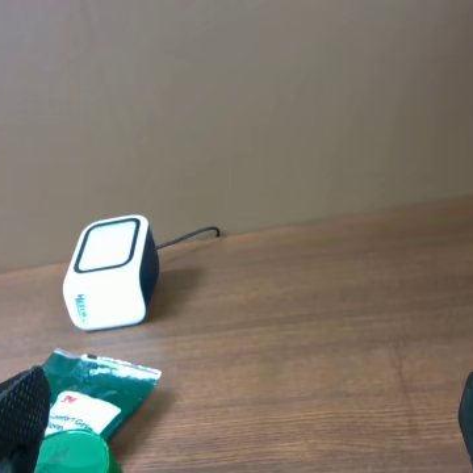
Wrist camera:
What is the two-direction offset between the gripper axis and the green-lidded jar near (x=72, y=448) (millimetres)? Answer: left by 99 mm and down by 129 mm
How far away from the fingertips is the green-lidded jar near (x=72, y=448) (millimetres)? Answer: 185 mm
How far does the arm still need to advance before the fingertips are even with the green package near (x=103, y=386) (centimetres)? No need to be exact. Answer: 20 cm
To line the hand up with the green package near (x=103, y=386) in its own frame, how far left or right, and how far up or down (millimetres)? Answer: left by 128 mm and down by 191 mm
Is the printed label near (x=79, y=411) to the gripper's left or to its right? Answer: left
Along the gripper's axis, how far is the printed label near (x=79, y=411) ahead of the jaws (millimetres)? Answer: 168 mm
